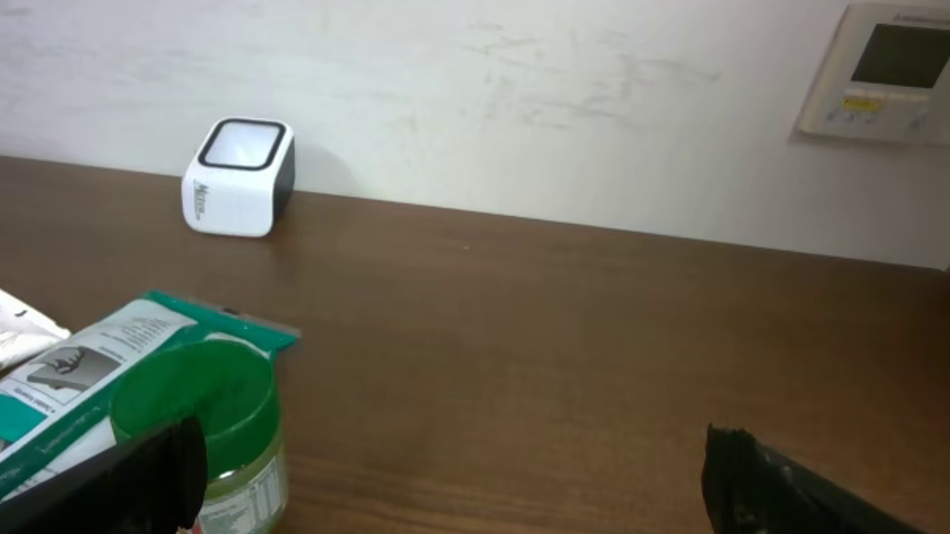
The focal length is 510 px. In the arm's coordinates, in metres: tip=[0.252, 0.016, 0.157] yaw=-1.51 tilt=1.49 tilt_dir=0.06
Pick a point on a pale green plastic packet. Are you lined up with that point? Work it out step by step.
Pale green plastic packet: pixel (41, 408)
Spot straight below the gripper: below the image
Gap right in the image ≈ -0.212 m
Gap up in the image ≈ 0.138 m
Image right, in the arm's axes = (cos(yaw), sin(yaw)) = (cos(-1.51), sin(-1.51)) = (0.061, -0.998)
Image up, in the arm's axes = (-sin(yaw), cos(yaw)) = (0.998, 0.061)
Move = gap right × image right + gap up × image up = -0.212 × (0.061, -0.998) + 0.138 × (0.998, 0.061) = (0.125, 0.220) m
New position = tip + move = (0.252, 0.016) + (0.125, 0.220) = (0.377, 0.236) m
Distance to move = √(0.125² + 0.220²) = 0.253 m
Lined up (within 0.02 m)? 0.253 ≥ 0.02, so no
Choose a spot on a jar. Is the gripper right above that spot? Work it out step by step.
Jar: pixel (205, 380)
Spot straight below the gripper: below the image
Gap right in the image ≈ -0.099 m
Gap up in the image ≈ 0.105 m
Image right, in the arm's axes = (cos(yaw), sin(yaw)) = (cos(-1.51), sin(-1.51)) = (0.061, -0.998)
Image up, in the arm's axes = (-sin(yaw), cos(yaw)) = (0.998, 0.061)
Move = gap right × image right + gap up × image up = -0.099 × (0.061, -0.998) + 0.105 × (0.998, 0.061) = (0.099, 0.105) m
New position = tip + move = (0.252, 0.016) + (0.099, 0.105) = (0.351, 0.121) m
Distance to move = √(0.099² + 0.105²) = 0.144 m
Lined up (within 0.02 m)? 0.144 ≥ 0.02, so no
